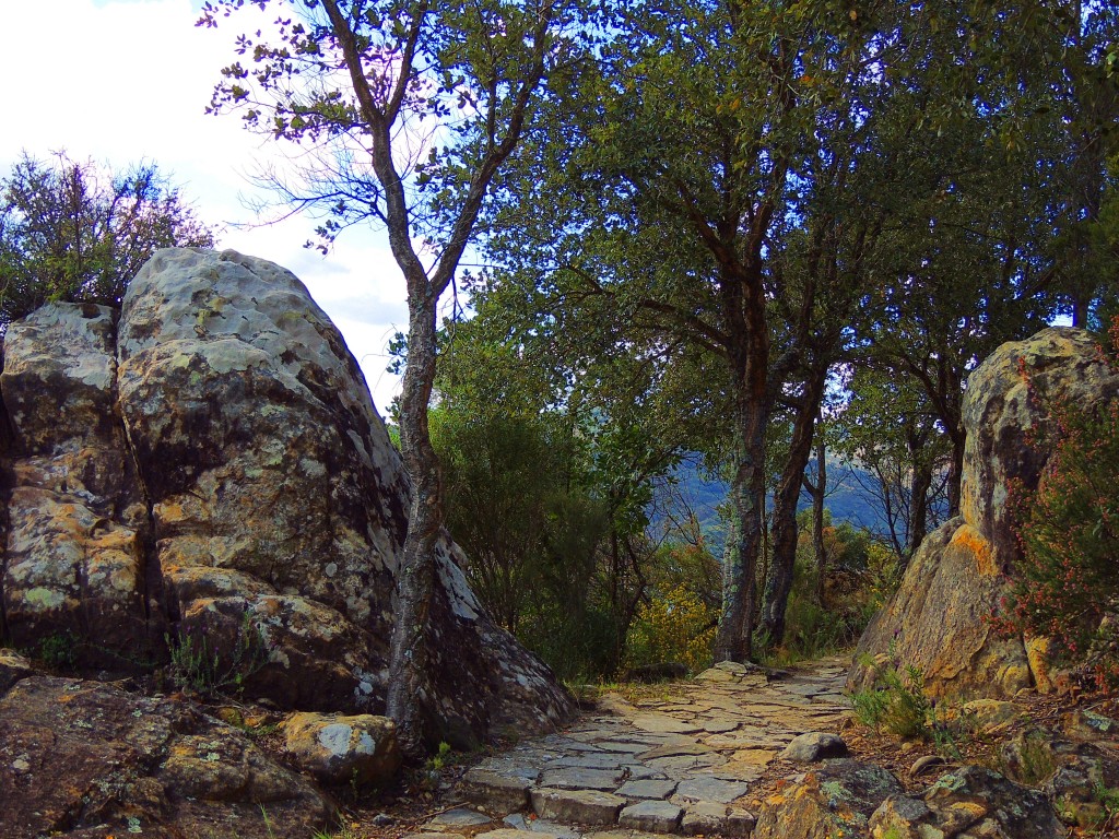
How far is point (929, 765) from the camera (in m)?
5.16
